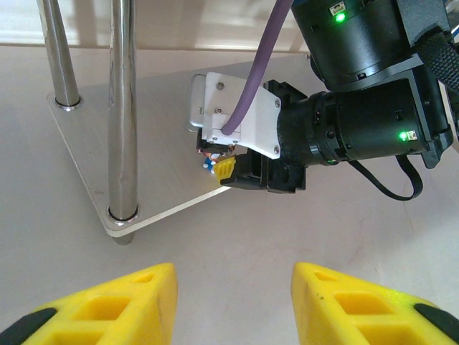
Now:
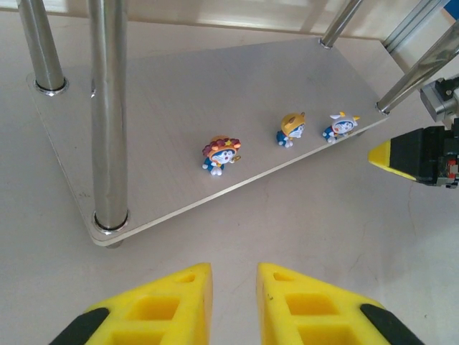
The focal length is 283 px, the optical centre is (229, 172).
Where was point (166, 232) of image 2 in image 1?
[172, 230]
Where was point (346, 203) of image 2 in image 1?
[342, 202]
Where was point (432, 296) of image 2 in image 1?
[433, 286]
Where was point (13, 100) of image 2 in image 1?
[34, 120]
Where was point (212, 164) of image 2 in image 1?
[212, 163]
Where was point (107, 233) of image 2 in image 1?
[119, 224]
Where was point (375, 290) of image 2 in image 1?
[376, 281]
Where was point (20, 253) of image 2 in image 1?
[41, 250]
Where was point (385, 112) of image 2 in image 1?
hidden
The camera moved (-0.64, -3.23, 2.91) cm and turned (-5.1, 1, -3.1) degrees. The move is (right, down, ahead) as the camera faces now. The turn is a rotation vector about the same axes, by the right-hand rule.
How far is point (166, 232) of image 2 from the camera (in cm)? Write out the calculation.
In image 1: (172, 230)
Lens distortion: small
Without the rotation = (172, 230) rotated by (5.1, -1, 3.1) degrees = (165, 201)
Disparity in y = 201 − 232 = -31 px
Pixels from centre = 201 − 172 = 29 px
Depth = (focal length × move down − pixels from centre × move ahead) ÷ disparity = (283 × (-3.23) − 29 × 2.91) ÷ (-31) = (-914.09 − 84.39) ÷ (-31) = -998.48 ÷ (-31) = 32.2 cm
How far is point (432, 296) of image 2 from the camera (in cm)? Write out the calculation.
In image 1: (433, 286)
Lens distortion: small
Without the rotation = (433, 286) rotated by (5.1, -1, 3.1) degrees = (414, 267)
Disparity in y = 267 − 296 = -29 px
Pixels from centre = 267 − 172 = 95 px
Depth = (focal length × move down − pixels from centre × move ahead) ÷ disparity = (283 × (-3.23) − 95 × 2.91) ÷ (-29) = (-914.09 − 276.45) ÷ (-29) = -1190.54 ÷ (-29) = 41.1 cm
